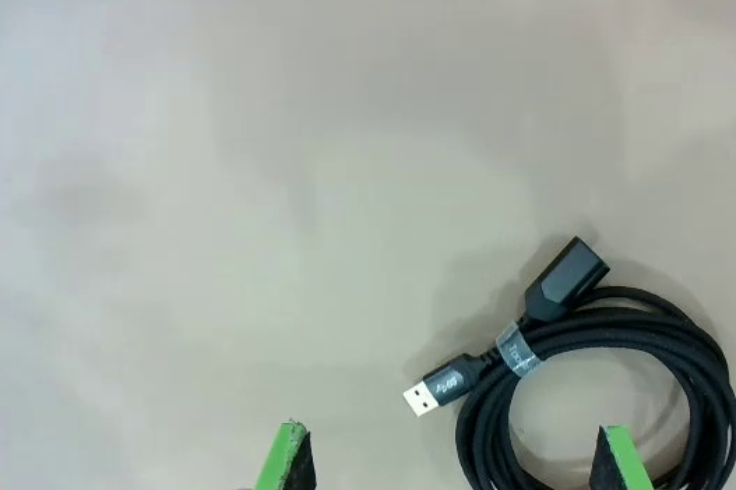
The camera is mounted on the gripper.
Q1. Please tell me the depth of the small connector at (446, 384) as seen from the camera. (in centimeters) Leave out the unit.
A1. 19.9

Q2. How wide does the small connector at (446, 384) measure (centimeters)? Leave out the unit.
A2. 1.3

